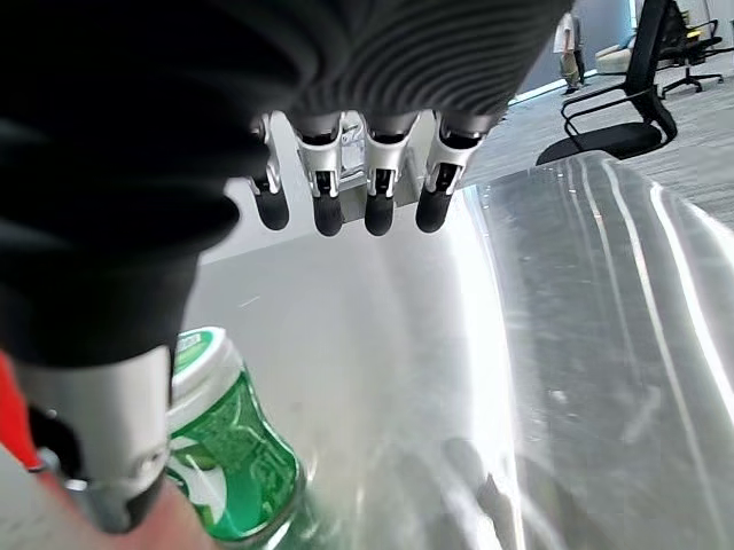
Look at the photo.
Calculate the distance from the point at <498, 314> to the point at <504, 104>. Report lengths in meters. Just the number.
0.210
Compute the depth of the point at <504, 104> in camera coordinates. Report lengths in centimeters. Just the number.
8.3
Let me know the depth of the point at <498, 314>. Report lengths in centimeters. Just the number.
27.0
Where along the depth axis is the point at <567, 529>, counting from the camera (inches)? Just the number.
5.6
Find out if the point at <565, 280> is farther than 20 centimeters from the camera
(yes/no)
Yes.
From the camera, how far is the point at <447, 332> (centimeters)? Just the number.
27.0
